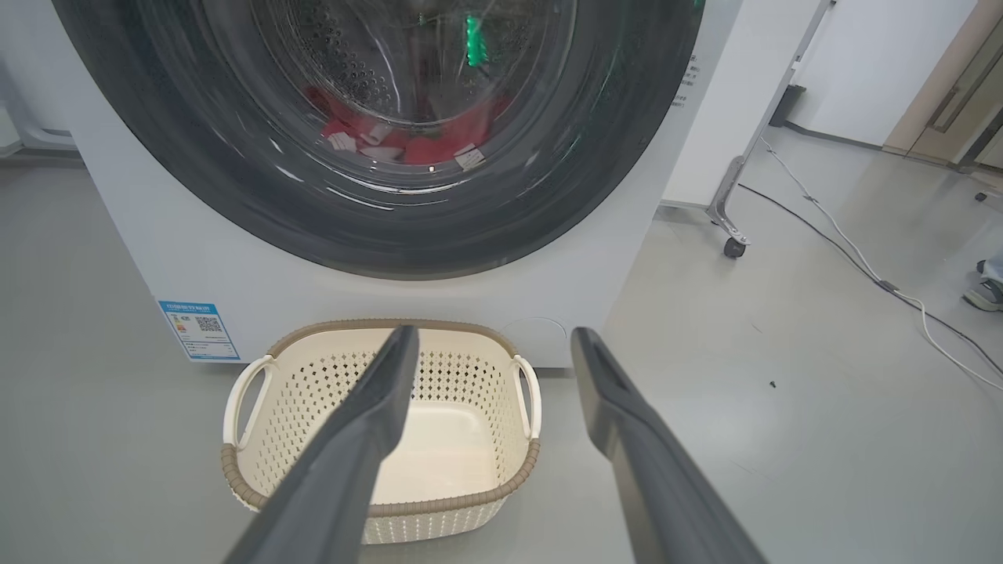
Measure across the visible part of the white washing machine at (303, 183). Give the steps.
True span: about 57.5 cm
Edge pixels: (96, 183), (665, 183)
Apparent span = 665 - 96 = 569 px
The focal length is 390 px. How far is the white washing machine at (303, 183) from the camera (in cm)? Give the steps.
Depth = focal length * true span / apparent span = 390 * 57.5 / 569 = 39.4 cm
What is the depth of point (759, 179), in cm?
168.5
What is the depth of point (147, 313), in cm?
59.8
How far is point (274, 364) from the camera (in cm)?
41.0
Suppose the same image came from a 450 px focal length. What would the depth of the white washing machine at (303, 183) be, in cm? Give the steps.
Depth = focal length * true span / apparent span = 450 * 57.5 / 569 = 45.5 cm
